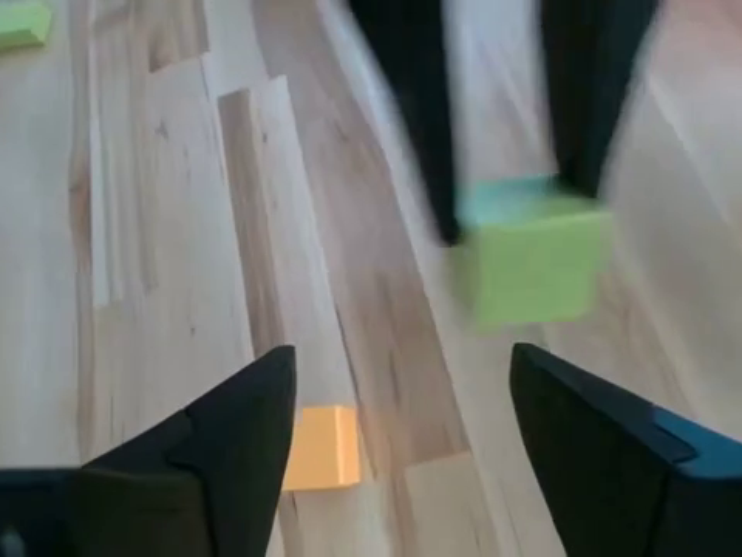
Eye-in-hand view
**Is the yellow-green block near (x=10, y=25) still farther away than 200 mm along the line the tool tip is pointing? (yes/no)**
yes

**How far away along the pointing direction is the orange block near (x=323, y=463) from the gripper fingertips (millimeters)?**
58

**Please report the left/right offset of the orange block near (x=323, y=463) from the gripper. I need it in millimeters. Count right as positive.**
-25

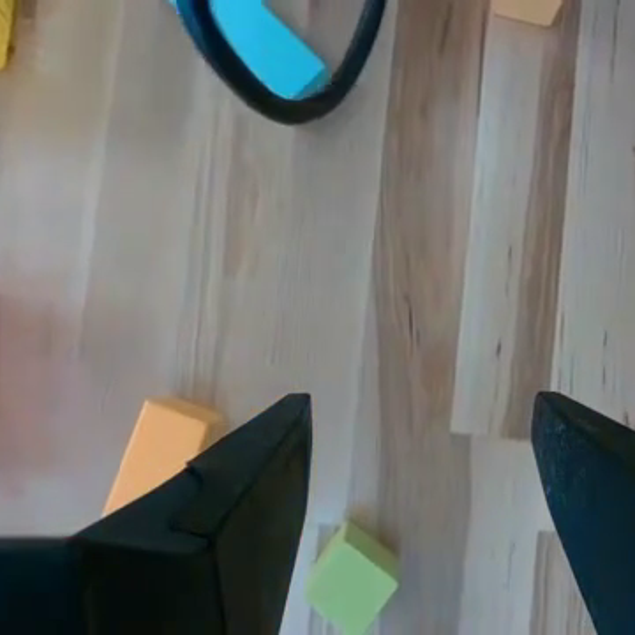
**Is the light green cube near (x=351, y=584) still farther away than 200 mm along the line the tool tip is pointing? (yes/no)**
no

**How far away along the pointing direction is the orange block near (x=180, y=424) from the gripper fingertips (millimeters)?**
114

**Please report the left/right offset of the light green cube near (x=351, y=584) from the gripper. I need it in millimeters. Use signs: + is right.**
-21

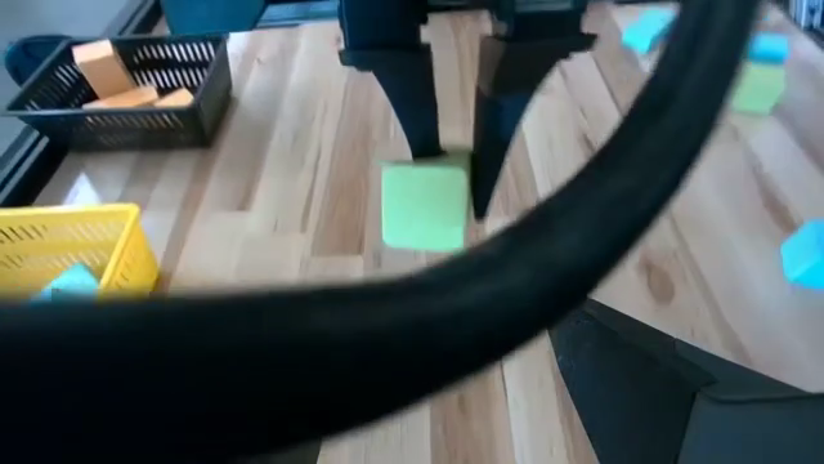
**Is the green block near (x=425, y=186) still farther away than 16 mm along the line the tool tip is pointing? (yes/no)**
yes

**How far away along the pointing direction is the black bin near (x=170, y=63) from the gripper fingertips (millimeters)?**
325

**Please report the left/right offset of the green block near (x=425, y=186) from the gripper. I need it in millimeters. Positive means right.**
-7

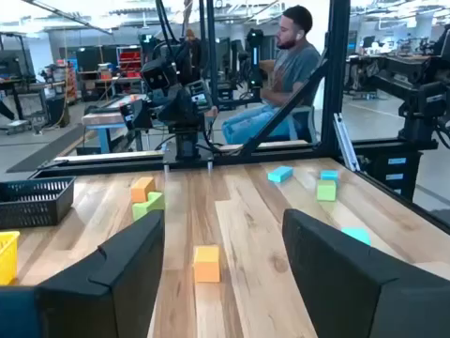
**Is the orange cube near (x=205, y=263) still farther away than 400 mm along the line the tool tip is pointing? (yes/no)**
no

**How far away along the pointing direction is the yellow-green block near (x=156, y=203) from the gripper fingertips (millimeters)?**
381

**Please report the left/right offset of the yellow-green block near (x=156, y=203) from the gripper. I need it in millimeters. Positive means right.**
-89

